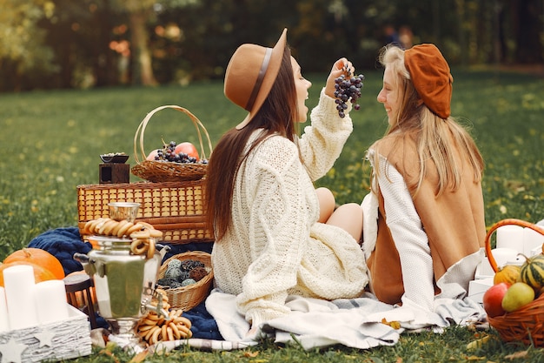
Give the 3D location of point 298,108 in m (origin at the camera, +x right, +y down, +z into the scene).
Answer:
(0.13, -0.35, 3.48)

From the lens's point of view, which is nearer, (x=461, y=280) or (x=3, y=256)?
(x=461, y=280)

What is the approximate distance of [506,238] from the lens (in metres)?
3.87

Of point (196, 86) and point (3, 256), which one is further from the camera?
point (196, 86)

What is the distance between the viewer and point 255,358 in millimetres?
2979

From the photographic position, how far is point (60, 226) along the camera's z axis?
5.26 meters

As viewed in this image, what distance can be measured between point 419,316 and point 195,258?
133 cm

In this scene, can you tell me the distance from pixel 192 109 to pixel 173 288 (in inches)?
431

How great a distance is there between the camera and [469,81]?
17422 mm

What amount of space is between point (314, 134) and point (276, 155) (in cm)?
86

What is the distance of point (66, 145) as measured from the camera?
10.0 m

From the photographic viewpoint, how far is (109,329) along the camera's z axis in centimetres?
320

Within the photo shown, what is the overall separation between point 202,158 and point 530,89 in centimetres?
1154

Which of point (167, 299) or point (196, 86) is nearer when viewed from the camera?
point (167, 299)

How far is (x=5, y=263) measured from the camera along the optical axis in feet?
11.5

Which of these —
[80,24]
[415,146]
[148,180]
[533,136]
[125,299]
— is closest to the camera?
[125,299]

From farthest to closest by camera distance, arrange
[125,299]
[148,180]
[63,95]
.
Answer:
[63,95] > [148,180] > [125,299]

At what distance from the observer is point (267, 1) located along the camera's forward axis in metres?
25.9

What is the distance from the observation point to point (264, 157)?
129 inches

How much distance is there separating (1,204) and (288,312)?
3.71 metres

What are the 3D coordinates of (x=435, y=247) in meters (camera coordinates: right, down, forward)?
(0.78, 0.31, 3.44)

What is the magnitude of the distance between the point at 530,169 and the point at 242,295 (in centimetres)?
471

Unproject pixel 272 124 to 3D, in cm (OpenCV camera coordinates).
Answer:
(0, -27, 340)
